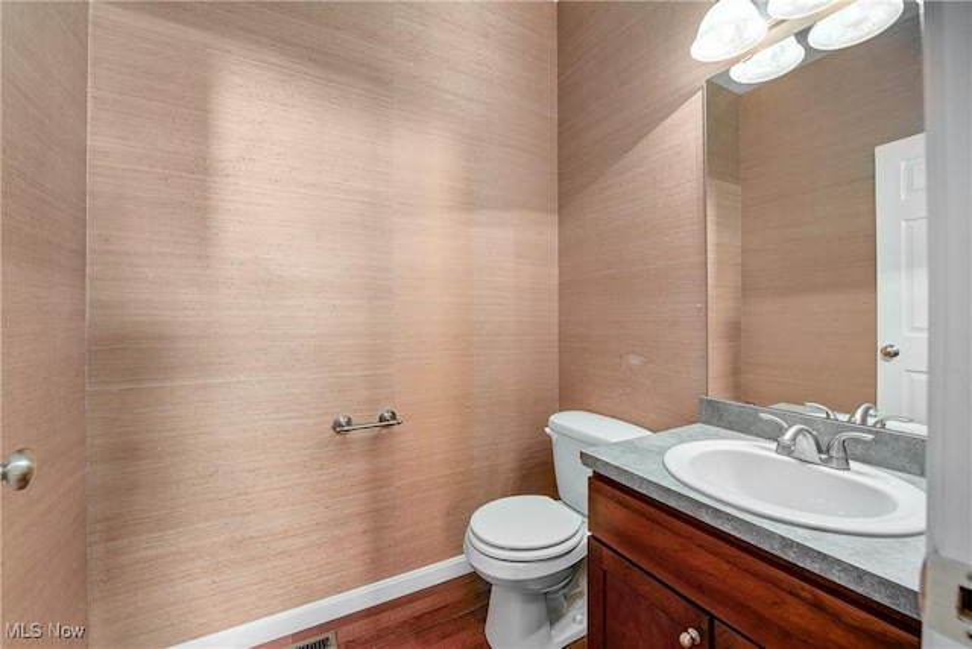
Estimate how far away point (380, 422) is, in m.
1.526
